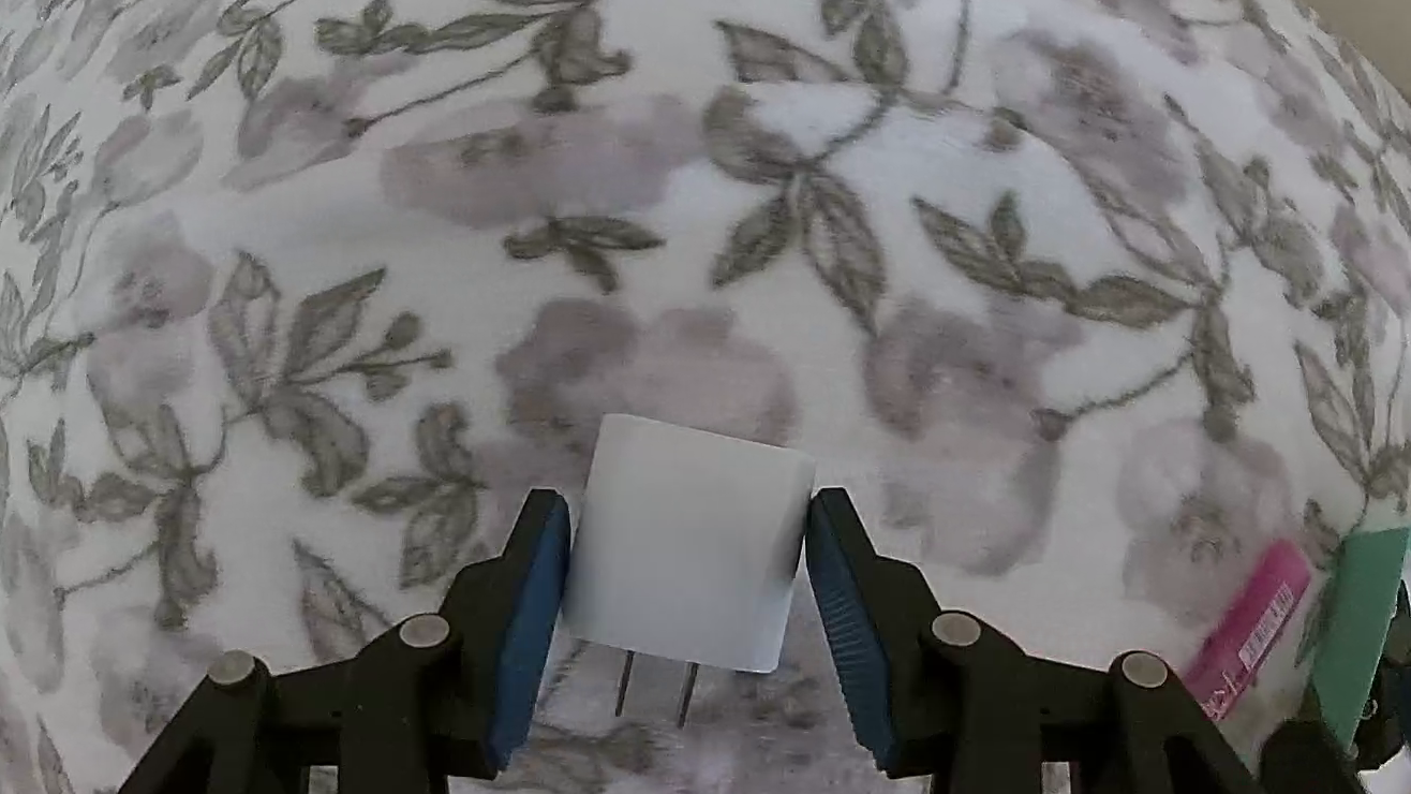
Given the white plug near (686, 547) and the floral bedspread near (448, 102), return the one farther from the camera. Reply in plain English. -> I'd go with the floral bedspread.
will need to grip the white plug near (686, 547), how wide is it
Reply in plain English. -> Maybe 1.6 inches.
